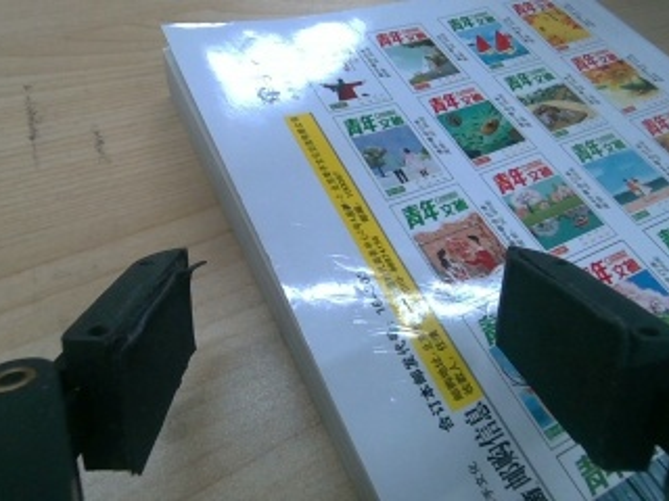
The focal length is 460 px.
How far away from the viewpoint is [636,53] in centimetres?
18.8

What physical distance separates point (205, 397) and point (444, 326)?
0.208 ft

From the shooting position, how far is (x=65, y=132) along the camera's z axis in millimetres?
152

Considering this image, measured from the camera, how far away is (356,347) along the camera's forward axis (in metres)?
0.108

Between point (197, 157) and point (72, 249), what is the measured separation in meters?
0.051

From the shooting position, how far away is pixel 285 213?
122 millimetres

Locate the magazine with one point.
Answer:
[437, 209]

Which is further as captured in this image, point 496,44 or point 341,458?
point 496,44

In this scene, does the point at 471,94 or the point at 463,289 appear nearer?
the point at 463,289

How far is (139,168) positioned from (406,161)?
89 mm

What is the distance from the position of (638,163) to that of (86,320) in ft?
0.554

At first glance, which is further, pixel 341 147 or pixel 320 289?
pixel 341 147

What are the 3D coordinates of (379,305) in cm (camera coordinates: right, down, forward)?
(1.1, 1.4, 11.5)

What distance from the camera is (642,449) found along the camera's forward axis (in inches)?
2.59

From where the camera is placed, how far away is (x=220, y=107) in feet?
0.445

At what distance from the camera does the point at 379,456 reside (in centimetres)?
9.7

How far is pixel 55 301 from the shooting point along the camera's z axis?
0.121m

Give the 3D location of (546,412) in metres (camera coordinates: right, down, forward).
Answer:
(0.049, 0.037, 0.109)
